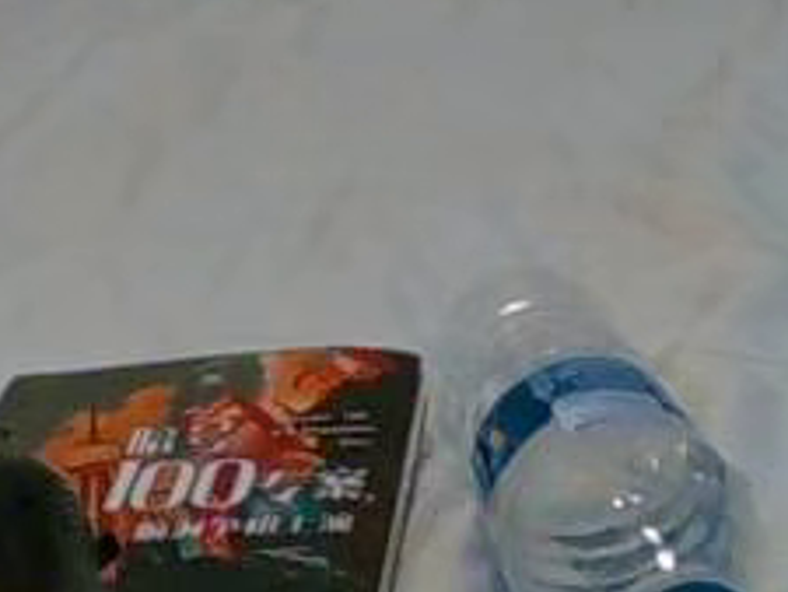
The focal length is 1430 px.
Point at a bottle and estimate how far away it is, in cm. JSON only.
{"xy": [604, 495], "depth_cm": 35.6}
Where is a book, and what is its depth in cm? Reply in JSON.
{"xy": [239, 478], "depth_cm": 41.7}
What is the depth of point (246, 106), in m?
0.737
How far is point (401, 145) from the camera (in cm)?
68.2
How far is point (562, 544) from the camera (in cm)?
36.1
